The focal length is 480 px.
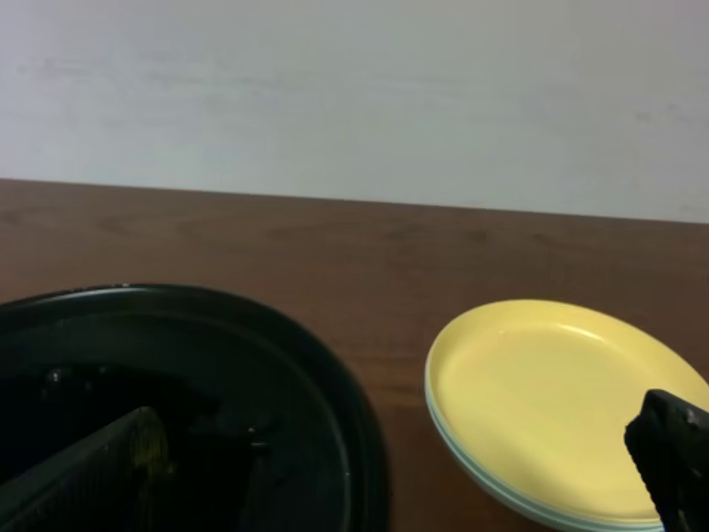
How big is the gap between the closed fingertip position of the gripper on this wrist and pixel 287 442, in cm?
21.5

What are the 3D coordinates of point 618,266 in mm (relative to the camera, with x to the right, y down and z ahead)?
(281, 1, 491)

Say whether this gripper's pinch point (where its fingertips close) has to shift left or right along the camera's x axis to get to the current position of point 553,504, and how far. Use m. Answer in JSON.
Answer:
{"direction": "right", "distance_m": 0.097}

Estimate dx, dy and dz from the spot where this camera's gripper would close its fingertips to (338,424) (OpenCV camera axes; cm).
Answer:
(-1.6, 6.4, 20.5)

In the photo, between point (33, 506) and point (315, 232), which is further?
point (315, 232)

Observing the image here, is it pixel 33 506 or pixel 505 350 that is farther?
pixel 505 350

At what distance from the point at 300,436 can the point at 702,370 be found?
31.0 cm

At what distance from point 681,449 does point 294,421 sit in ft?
0.835

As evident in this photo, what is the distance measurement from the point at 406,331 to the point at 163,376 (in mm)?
184

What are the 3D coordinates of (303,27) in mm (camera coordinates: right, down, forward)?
(-55, -262, 528)

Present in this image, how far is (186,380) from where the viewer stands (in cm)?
33.6

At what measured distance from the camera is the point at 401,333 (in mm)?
389

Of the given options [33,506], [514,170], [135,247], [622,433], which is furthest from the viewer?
[514,170]

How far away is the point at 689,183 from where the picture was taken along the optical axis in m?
0.574

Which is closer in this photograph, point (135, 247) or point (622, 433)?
point (622, 433)

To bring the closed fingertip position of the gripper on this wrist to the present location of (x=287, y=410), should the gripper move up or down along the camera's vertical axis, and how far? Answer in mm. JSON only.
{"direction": "down", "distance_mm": 58}

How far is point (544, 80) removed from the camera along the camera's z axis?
53.2 cm

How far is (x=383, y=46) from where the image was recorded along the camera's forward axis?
1.737 feet

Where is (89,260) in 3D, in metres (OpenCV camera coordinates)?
(-0.255, -0.005, 0.478)

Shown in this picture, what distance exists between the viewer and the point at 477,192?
604mm

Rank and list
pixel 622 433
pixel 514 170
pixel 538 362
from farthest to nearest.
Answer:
pixel 514 170
pixel 538 362
pixel 622 433

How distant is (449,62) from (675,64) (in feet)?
0.837

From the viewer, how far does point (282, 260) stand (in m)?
0.485

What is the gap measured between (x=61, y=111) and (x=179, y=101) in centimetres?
15.0

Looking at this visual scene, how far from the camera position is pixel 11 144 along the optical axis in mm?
631

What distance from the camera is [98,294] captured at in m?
0.395

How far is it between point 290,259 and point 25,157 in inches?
16.09
